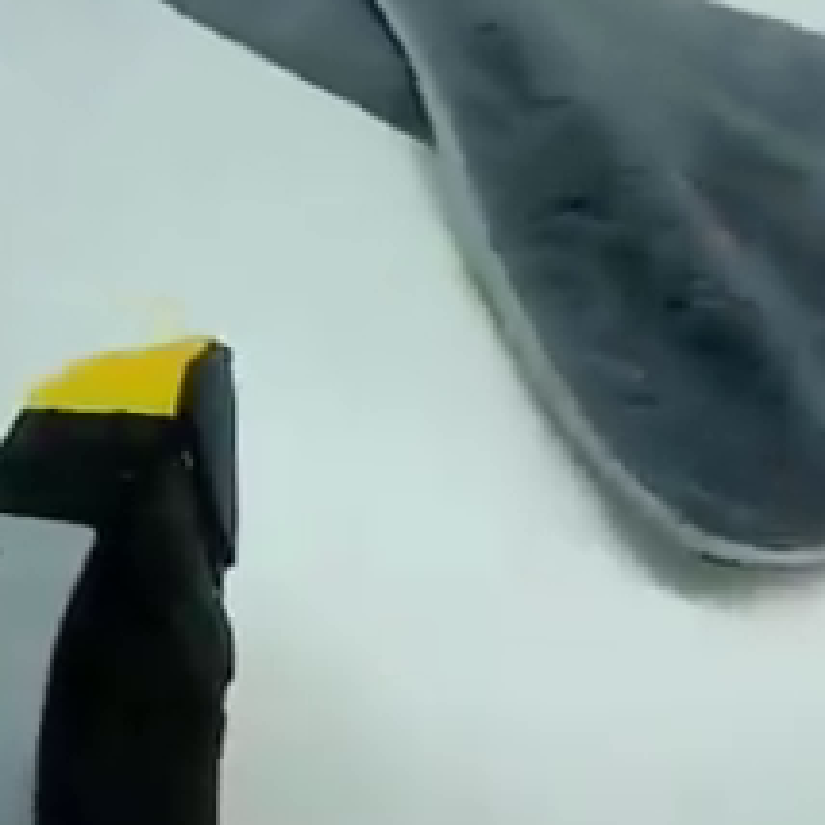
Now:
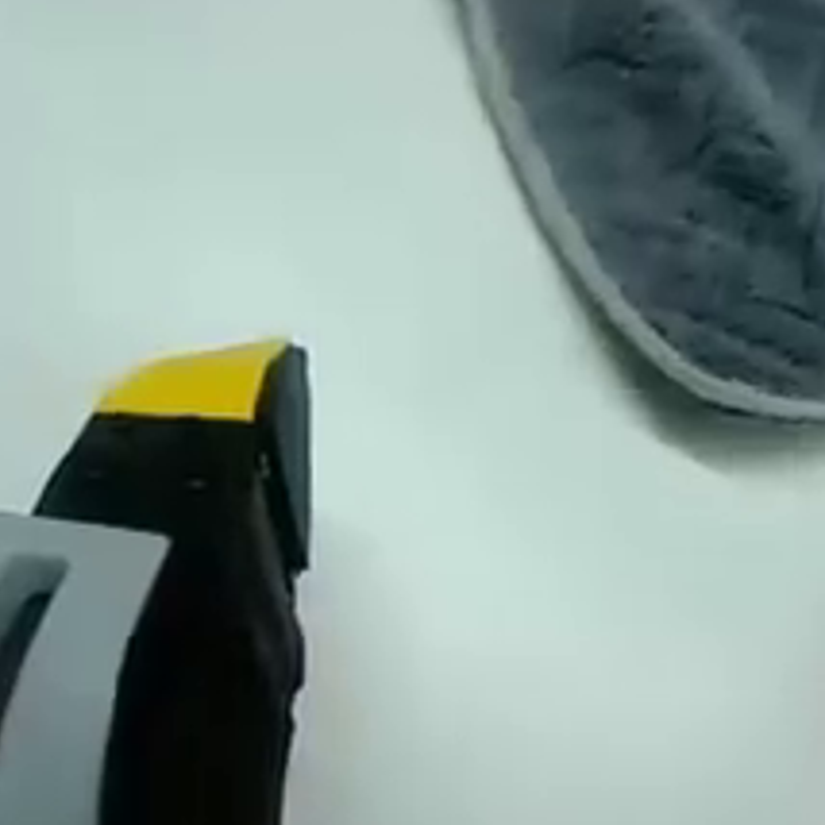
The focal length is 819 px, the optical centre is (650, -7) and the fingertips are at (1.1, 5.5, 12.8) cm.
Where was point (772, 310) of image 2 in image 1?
[745, 466]
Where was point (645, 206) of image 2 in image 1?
[627, 371]
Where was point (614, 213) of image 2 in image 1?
[599, 378]
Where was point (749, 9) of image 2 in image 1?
[713, 152]
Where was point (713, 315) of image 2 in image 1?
[690, 472]
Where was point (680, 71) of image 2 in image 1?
[652, 229]
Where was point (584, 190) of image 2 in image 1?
[567, 352]
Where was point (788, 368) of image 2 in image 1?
[759, 520]
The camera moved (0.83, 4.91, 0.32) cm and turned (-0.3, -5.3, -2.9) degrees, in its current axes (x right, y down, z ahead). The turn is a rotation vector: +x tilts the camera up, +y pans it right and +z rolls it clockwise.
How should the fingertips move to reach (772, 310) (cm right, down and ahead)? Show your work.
Match in image 1: (745, 466)
Lens distortion: too large to triangulate
Depth ≈ 16.9 cm
Right of the camera ≈ 2.7 cm
Down from the camera ≈ 7.0 cm
Offset = (right, down, depth) - fingertips = (2.7, 7.0, 16.9) - (1.1, 5.5, 12.8) = (1.6, 1.5, 4.1) cm
Is that point where the fingertips would close? no
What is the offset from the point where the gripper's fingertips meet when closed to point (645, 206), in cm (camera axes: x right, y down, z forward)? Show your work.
Match in image 1: (627, 371)
Lens distortion: too large to triangulate
Depth ≈ 19.6 cm
Right of the camera = (x - centre x) * depth / focal length = (645 - 650) * 19.6 / 819 = -0.1 cm
Down from the camera = (y - centre y) * depth / focal length = (206 - (-7)) * 19.6 / 819 = 5.1 cm
Offset = (right, down, depth) - fingertips = (-0.1, 5.1, 19.6) - (1.1, 5.5, 12.8) = (-1.2, -0.4, 6.8) cm
Is that point where the fingertips would close? no
